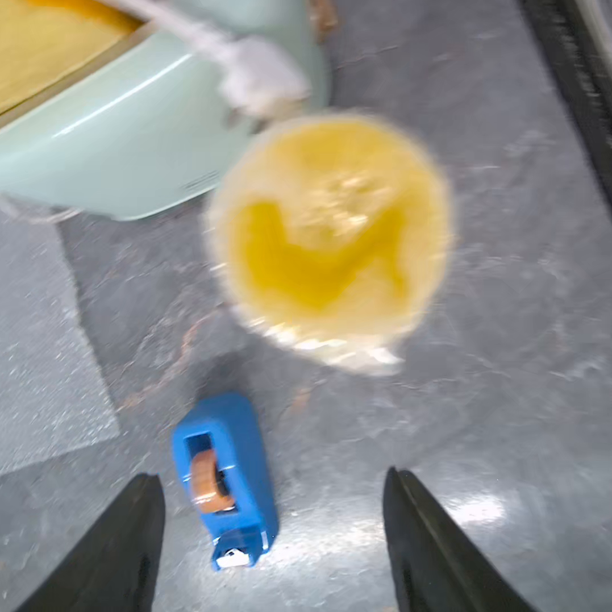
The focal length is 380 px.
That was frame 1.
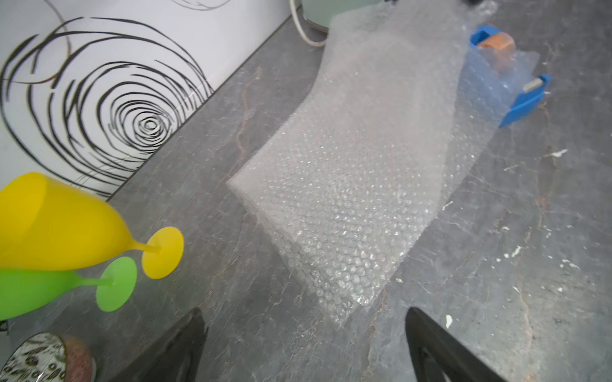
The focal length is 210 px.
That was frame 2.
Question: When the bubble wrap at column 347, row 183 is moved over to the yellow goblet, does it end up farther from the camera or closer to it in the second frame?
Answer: closer

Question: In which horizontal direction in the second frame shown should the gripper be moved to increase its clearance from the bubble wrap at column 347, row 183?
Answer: left

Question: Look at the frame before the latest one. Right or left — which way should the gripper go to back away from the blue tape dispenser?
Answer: right

